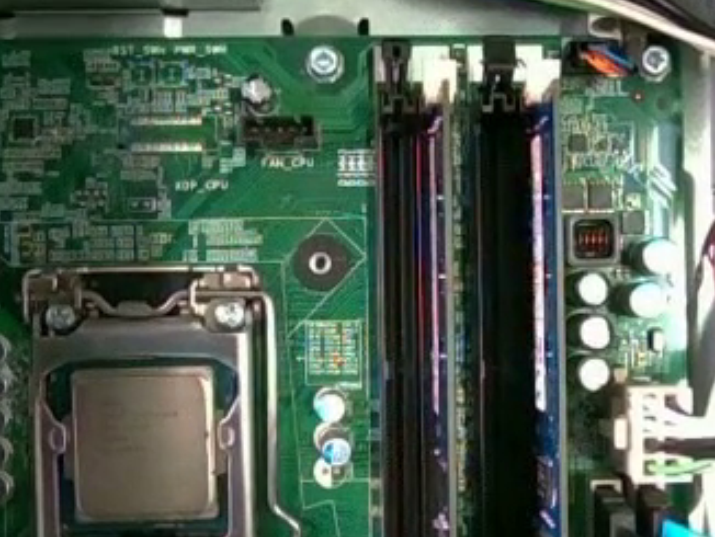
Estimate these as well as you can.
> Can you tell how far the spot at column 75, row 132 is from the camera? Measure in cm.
It's roughly 19.2 centimetres from the lens.
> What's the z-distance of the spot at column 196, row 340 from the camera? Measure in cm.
18.7 centimetres.
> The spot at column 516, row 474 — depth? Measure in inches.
About 7.2 inches.
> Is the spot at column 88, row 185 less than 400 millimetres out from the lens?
yes
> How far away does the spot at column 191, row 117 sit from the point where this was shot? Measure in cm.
19.2 centimetres.
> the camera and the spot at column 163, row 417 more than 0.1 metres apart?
yes
